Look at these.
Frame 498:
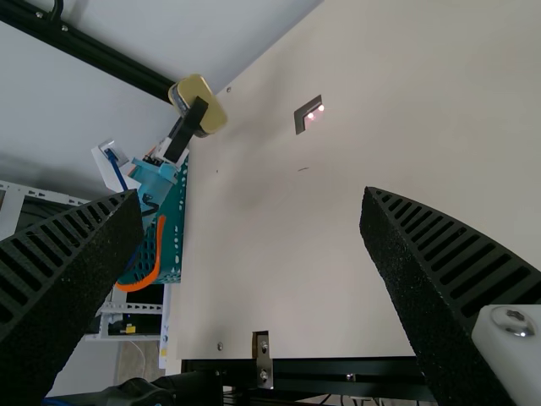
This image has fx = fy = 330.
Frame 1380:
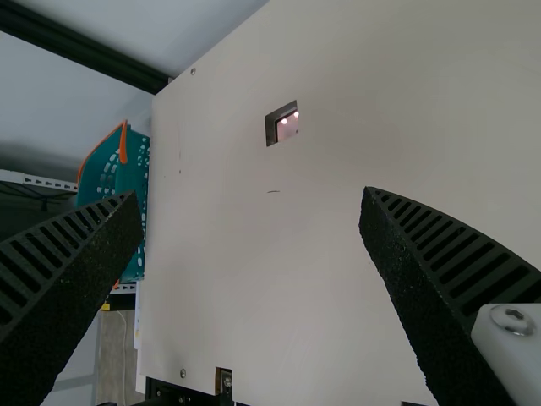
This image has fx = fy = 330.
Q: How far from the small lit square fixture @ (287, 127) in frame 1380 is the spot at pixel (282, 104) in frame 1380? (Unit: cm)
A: approx. 4.0 cm
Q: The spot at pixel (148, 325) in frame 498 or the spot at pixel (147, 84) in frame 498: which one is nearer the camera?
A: the spot at pixel (147, 84) in frame 498
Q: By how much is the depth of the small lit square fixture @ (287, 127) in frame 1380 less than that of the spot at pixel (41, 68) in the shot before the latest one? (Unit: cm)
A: 32.7 cm
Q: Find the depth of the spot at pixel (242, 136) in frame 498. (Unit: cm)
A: approx. 69.9 cm
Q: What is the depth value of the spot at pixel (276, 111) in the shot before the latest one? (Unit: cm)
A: approx. 63.8 cm
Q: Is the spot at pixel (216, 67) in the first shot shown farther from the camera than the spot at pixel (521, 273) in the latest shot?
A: yes
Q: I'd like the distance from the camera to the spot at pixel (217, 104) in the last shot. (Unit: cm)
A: approx. 59.5 cm
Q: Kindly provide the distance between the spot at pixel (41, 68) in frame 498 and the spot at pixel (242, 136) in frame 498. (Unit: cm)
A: approx. 54.1 cm
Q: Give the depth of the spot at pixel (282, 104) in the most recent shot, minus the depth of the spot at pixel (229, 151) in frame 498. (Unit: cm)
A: -24.2 cm
